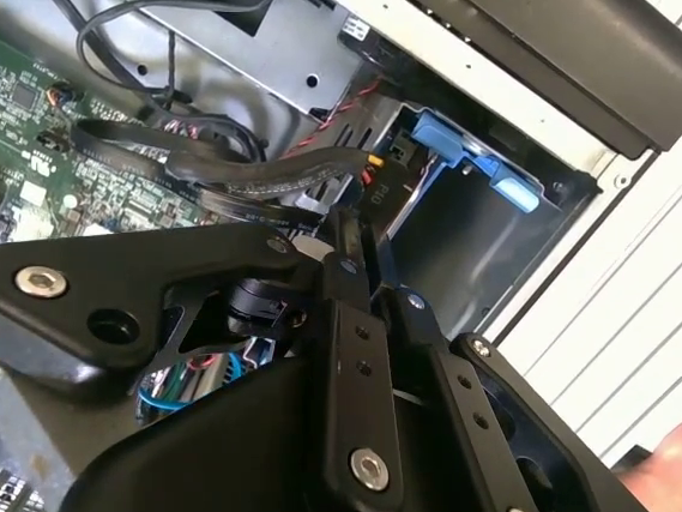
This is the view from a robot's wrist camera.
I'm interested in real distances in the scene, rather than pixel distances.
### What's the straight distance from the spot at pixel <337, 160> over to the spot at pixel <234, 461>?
around 106 millimeters

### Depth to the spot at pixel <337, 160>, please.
around 153 millimeters

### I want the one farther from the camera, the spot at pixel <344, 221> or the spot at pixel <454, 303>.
the spot at pixel <454, 303>

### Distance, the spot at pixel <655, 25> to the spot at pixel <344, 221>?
around 105 millimeters

